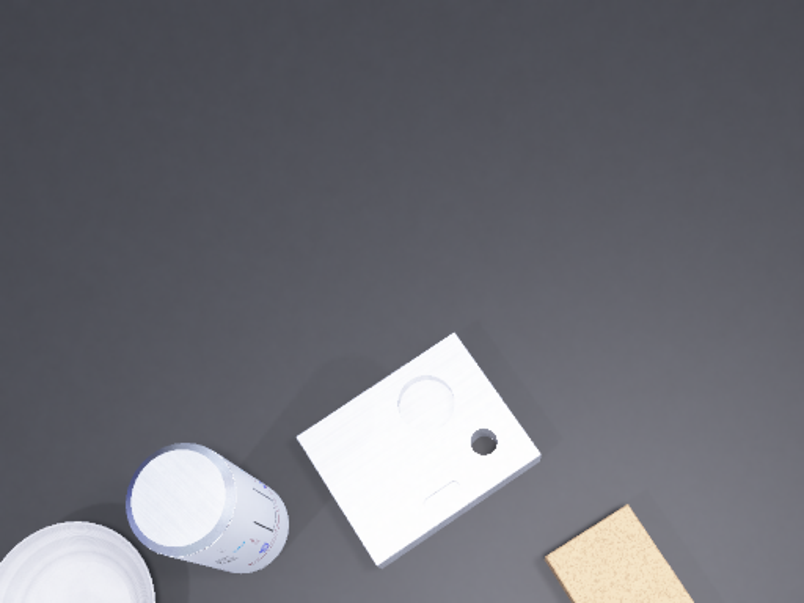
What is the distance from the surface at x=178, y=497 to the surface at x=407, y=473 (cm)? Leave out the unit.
14.9
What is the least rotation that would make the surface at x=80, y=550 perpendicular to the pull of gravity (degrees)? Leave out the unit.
38
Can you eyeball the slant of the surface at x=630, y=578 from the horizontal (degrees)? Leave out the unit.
0
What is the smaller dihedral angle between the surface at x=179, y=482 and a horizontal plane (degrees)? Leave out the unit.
0
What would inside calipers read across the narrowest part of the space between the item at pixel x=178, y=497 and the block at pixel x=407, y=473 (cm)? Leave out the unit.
2.8
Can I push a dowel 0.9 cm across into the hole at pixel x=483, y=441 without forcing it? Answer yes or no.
yes
